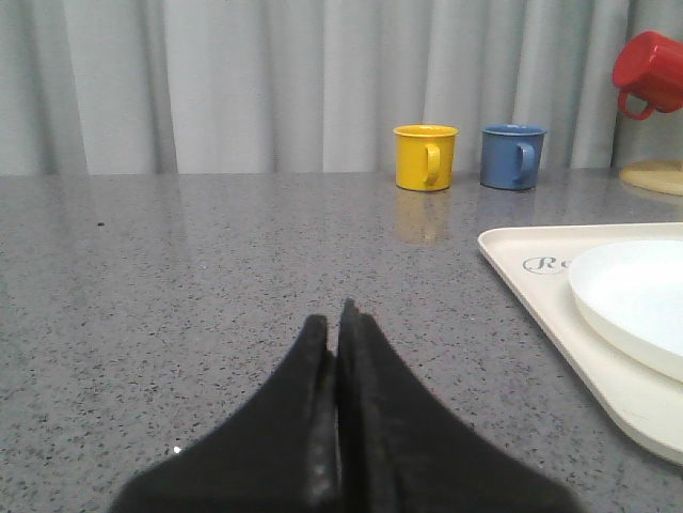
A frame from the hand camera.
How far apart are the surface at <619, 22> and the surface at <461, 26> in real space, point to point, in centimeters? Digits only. 20
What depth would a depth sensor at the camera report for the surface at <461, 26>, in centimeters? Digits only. 66
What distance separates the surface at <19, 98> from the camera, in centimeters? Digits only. 67
